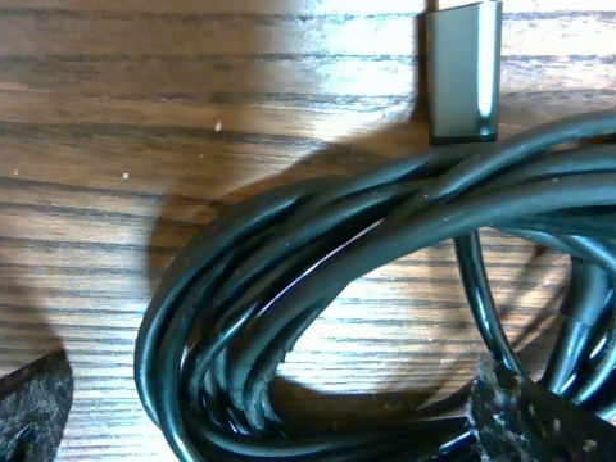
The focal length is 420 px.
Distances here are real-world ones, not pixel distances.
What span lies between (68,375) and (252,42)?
0.08m

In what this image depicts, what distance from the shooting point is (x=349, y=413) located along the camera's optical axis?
0.12 meters

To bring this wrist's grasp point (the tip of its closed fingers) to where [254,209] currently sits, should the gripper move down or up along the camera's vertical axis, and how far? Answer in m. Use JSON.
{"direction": "up", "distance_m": 0.038}

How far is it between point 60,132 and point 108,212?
16 millimetres

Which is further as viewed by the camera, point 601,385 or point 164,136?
point 601,385

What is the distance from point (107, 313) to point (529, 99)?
0.10m

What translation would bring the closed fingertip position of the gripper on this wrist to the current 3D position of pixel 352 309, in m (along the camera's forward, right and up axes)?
(0.004, 0.018, 0.015)

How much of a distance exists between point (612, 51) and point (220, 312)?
8.8cm

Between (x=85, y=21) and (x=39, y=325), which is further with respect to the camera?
(x=39, y=325)

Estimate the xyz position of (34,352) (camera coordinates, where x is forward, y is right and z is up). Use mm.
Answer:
(87, -61, -27)

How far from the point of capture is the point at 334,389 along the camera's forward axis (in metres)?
0.11

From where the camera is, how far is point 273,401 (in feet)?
0.35

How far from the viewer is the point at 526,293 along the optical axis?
0.11 m

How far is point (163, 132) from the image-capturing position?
7.2 cm

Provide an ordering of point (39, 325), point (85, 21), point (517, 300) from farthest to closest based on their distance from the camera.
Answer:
point (517, 300), point (39, 325), point (85, 21)

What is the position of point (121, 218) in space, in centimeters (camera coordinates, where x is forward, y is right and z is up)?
(7.8, -3.6, 0.2)

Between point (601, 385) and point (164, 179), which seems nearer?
point (164, 179)

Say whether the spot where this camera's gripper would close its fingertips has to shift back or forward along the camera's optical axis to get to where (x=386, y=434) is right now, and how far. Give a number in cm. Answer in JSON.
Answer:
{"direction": "forward", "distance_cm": 1.8}

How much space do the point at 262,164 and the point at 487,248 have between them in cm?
5.6

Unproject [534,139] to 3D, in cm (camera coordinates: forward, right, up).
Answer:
(6.6, 3.5, 1.4)

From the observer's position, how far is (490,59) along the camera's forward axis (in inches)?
2.80

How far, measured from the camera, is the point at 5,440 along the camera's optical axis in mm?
71

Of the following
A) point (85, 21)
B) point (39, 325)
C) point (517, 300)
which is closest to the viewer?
point (85, 21)

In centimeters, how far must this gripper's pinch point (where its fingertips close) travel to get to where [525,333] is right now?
6.8

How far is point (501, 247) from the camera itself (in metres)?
0.10

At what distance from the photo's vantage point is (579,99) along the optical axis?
0.08m

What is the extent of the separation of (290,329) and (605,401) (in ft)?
0.27
